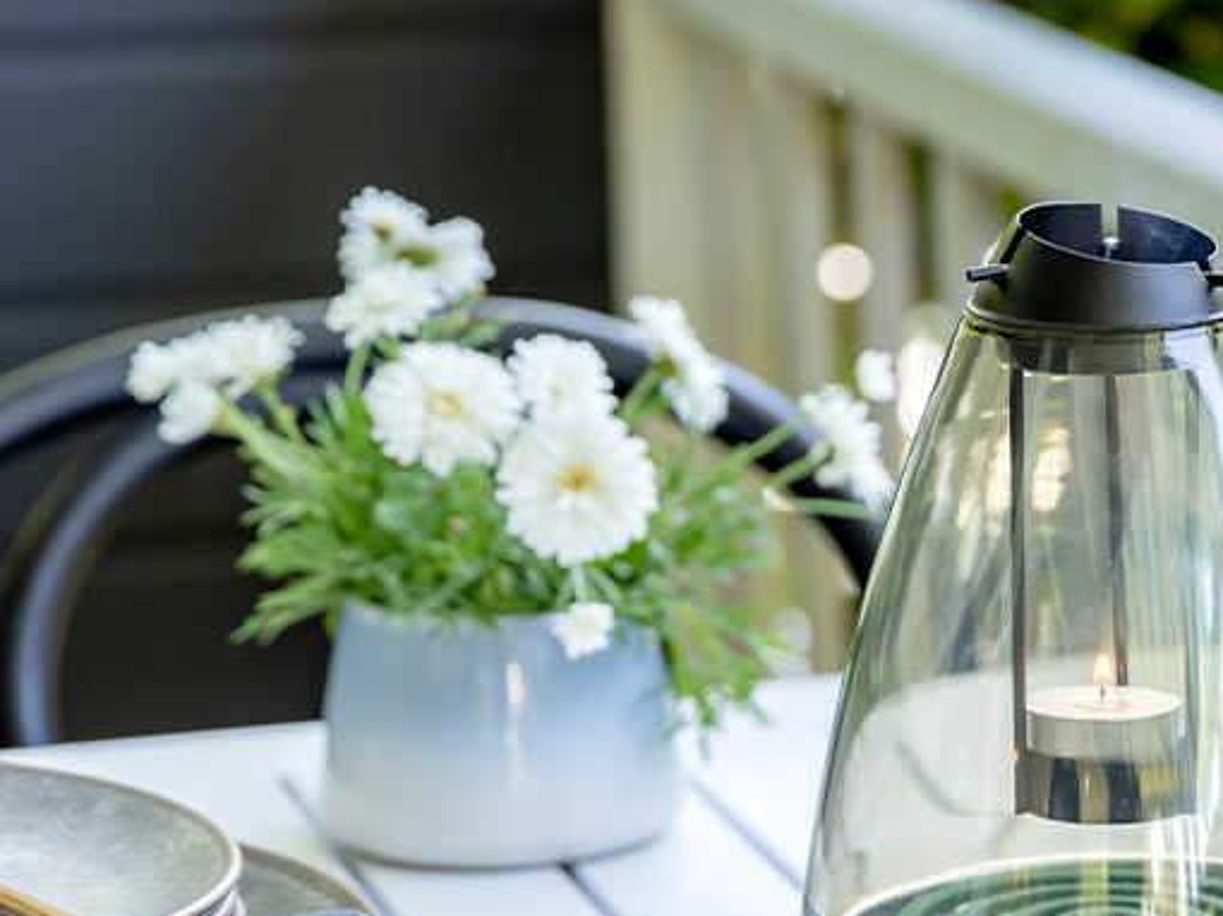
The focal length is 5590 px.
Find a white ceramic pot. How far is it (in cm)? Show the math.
Position in the image: (495, 742)
Edges: (329, 730), (682, 761)
Span in pixels = sqrt((682 - 329)^2 + (761 - 730)^2) = 354 px
Physical span: about 10.5 cm
Depth = focal length * physical span / span in pixels = 5590 * 10.5 / 354 = 165.8 cm
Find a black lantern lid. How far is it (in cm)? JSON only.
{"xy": [1111, 274], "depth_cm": 134.5}
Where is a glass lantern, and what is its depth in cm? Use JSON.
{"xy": [1113, 754], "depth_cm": 135.6}
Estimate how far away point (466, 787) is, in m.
1.655
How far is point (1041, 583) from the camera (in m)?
1.368
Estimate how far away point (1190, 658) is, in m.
1.358
